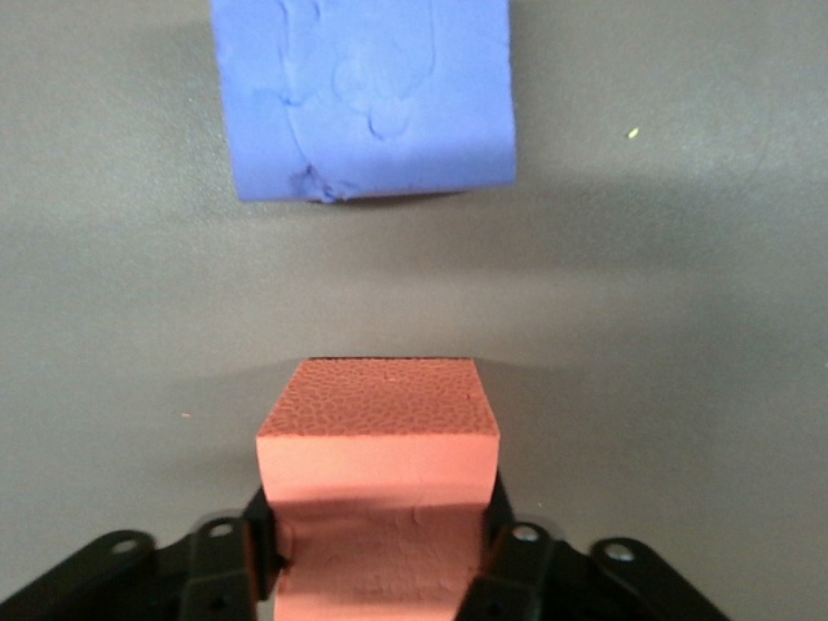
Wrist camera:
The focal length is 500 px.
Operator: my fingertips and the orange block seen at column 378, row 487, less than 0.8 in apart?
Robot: No
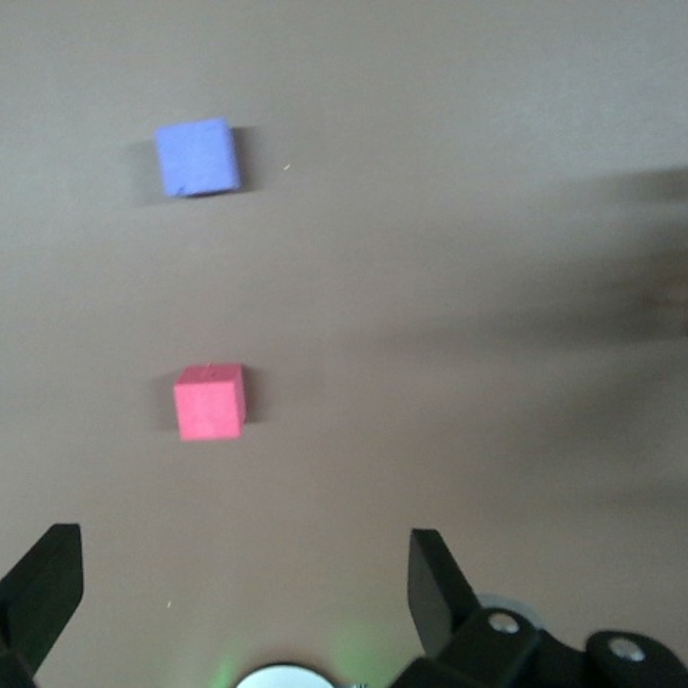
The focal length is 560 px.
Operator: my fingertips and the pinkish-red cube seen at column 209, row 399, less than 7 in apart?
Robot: No
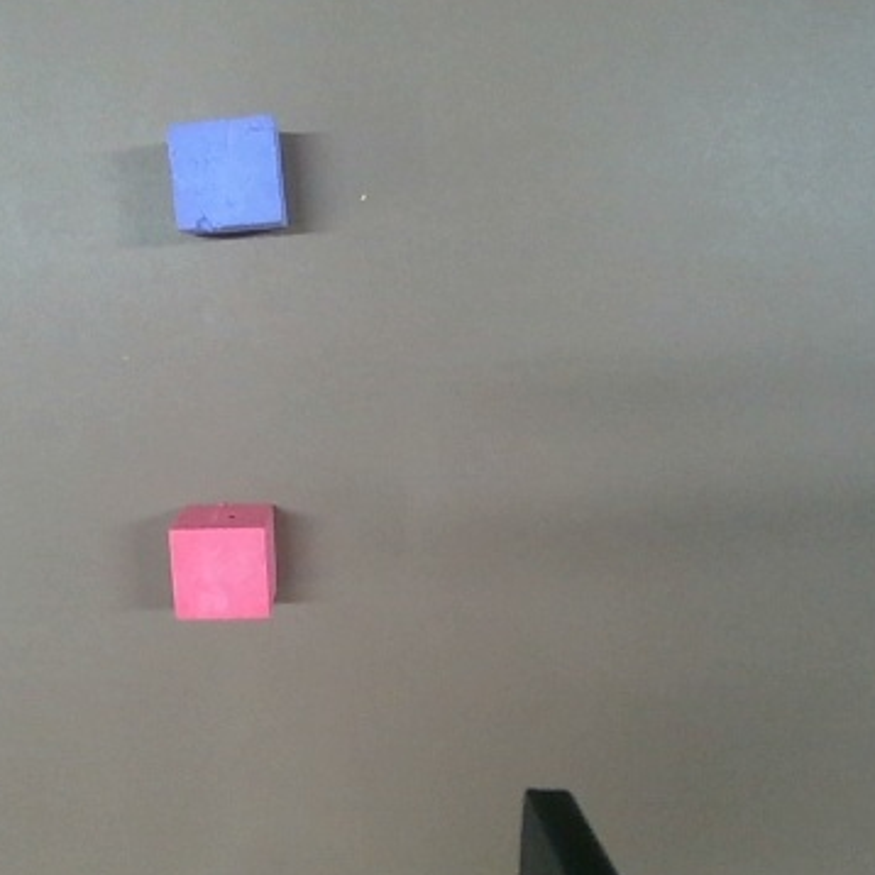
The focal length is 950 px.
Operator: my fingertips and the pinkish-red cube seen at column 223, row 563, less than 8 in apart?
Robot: No
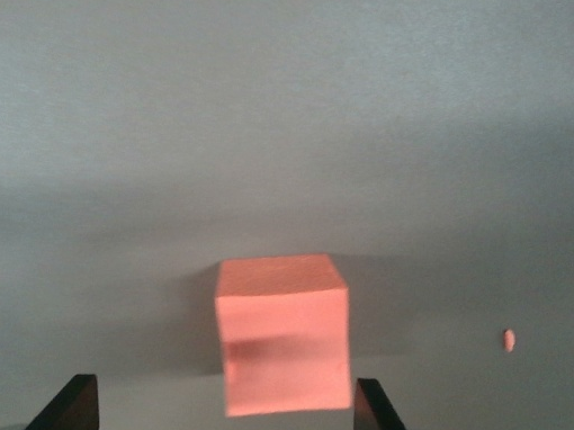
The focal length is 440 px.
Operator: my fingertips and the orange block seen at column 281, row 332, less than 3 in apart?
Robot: Yes
